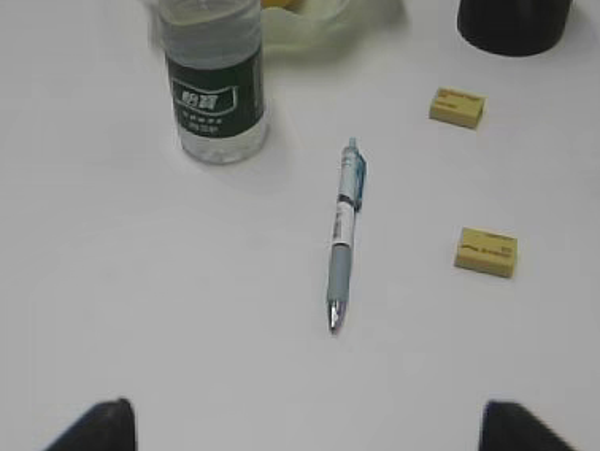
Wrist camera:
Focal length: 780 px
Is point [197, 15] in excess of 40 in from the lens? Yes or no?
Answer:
no
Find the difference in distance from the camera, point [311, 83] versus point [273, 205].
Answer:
3.1 in
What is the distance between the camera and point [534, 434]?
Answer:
4.1 in
